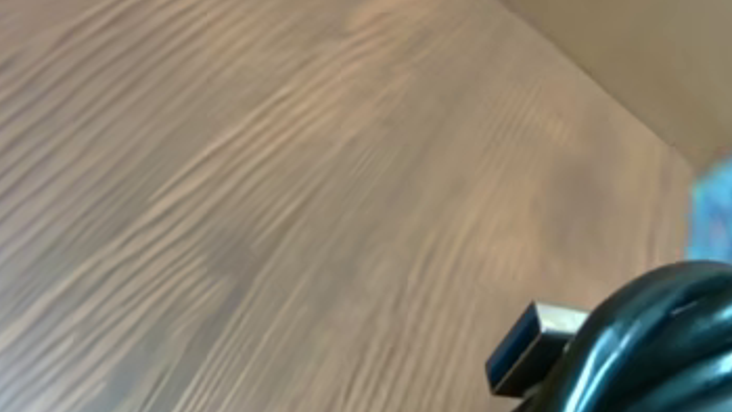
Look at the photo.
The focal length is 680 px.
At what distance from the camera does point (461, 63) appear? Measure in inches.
27.6 inches

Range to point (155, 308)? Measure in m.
0.410 meters

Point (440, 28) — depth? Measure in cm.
71.7 centimeters

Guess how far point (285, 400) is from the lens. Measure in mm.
411 millimeters

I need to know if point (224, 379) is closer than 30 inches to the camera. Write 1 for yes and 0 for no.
1

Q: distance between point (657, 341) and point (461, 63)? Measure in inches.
25.1 inches

